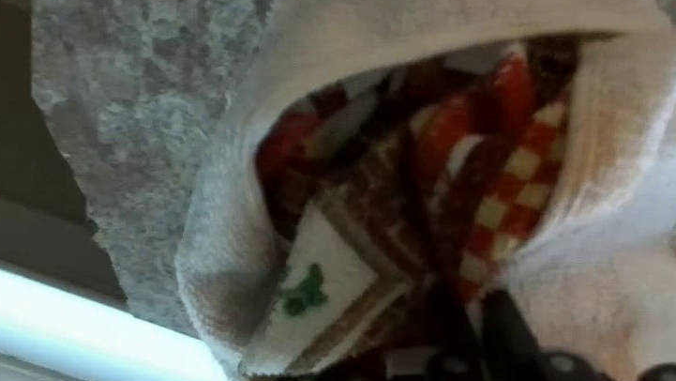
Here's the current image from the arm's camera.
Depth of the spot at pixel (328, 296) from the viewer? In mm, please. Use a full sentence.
The spot at pixel (328, 296) is at a depth of 155 millimetres.
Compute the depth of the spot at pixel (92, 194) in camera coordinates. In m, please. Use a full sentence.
The distance from the camera to the spot at pixel (92, 194) is 0.332 metres.
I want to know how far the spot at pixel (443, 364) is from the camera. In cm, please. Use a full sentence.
Looking through the camera, the spot at pixel (443, 364) is about 12.4 centimetres away.
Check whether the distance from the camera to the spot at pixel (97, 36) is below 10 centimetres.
Nope.
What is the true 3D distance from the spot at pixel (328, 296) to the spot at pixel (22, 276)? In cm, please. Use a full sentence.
Measured in 3D, the distance from the spot at pixel (328, 296) to the spot at pixel (22, 276) is 34.6 centimetres.
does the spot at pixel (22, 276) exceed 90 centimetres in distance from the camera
Nope.
